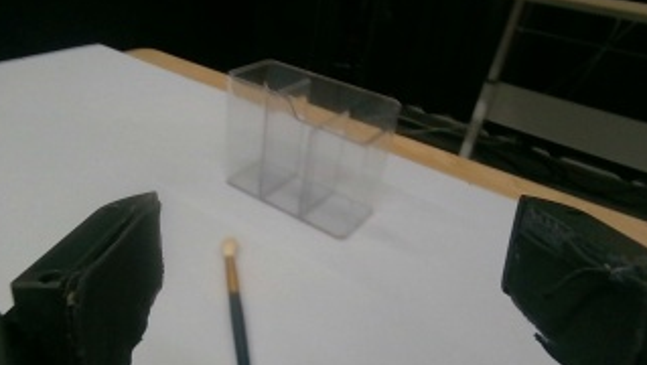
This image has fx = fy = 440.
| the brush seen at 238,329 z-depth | 0.256 m |
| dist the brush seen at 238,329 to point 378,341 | 0.086 m |
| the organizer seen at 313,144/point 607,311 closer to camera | point 607,311 |
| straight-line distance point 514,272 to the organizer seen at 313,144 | 0.243 m |
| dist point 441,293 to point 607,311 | 0.256 m |
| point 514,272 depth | 0.091 m |
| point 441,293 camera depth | 0.317 m |
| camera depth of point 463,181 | 0.464 m |
